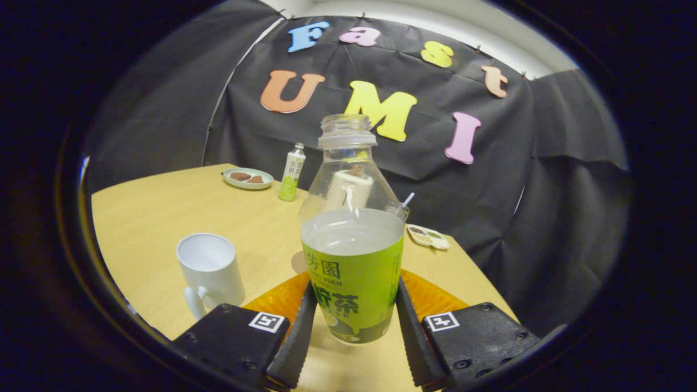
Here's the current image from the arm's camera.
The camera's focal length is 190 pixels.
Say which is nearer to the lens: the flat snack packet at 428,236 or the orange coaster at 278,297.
The orange coaster.

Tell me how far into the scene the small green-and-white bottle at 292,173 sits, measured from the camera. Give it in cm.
60.9 centimeters.

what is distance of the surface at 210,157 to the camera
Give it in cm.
85.8 centimeters.

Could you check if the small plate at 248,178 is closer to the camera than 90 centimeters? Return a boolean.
True

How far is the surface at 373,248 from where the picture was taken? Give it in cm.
9.1 centimeters.

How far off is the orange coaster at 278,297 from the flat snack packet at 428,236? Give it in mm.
605 millimeters.

